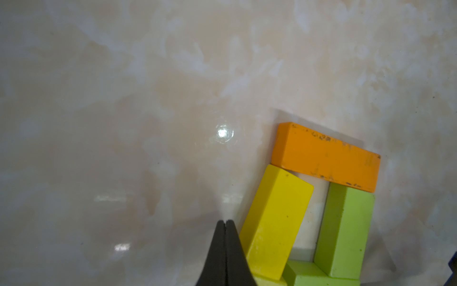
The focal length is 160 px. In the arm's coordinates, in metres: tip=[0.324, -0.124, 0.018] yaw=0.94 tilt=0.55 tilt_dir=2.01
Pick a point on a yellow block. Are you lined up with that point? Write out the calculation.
Yellow block: pixel (269, 231)
Spot straight below the gripper: (222, 222)
Error right in the image ≈ 0.025 m
Error up in the image ≈ -0.002 m
Image right, in the arm's axes = (cos(yaw), sin(yaw)) = (cos(0.94), sin(0.94)) = (0.590, 0.808)
Image up, in the arm's axes = (-sin(yaw), cos(yaw)) = (-0.808, 0.590)
Move = error right * image right + error up * image up = 0.025 * (0.590, 0.808) + (-0.002) * (-0.808, 0.590) = (0.016, 0.019) m
New position = tip + move = (0.324, -0.124) + (0.016, 0.019) = (0.340, -0.105) m
Length of the move = sqrt(0.016^2 + 0.019^2) = 0.025 m
Lined up (within 0.02 m)? 0.025 >= 0.02, so no
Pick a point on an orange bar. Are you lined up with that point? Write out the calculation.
Orange bar: pixel (310, 153)
Spot straight below the gripper: (222, 222)
Error right in the image ≈ 0.055 m
Error up in the image ≈ 0.042 m
Image right, in the arm's axes = (cos(yaw), sin(yaw)) = (cos(0.94), sin(0.94)) = (0.590, 0.808)
Image up, in the arm's axes = (-sin(yaw), cos(yaw)) = (-0.808, 0.590)
Move = error right * image right + error up * image up = 0.055 * (0.590, 0.808) + 0.042 * (-0.808, 0.590) = (-0.001, 0.069) m
New position = tip + move = (0.324, -0.124) + (-0.001, 0.069) = (0.323, -0.055) m
Length of the move = sqrt((-0.001)^2 + 0.069^2) = 0.069 m
Lined up (within 0.02 m)? 0.069 >= 0.02, so no
